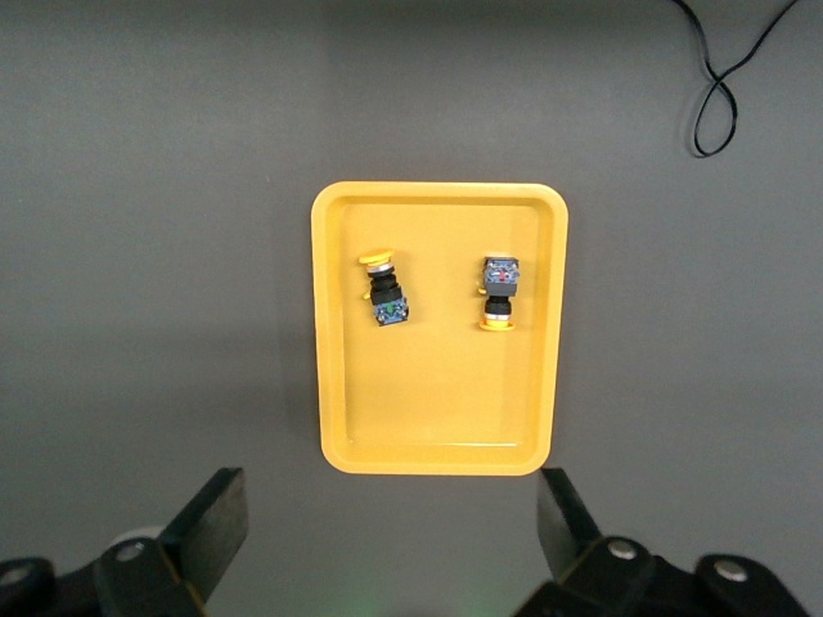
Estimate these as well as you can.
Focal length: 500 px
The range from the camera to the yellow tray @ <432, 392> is 58.9 centimetres.
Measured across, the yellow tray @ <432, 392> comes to 26.4 centimetres.
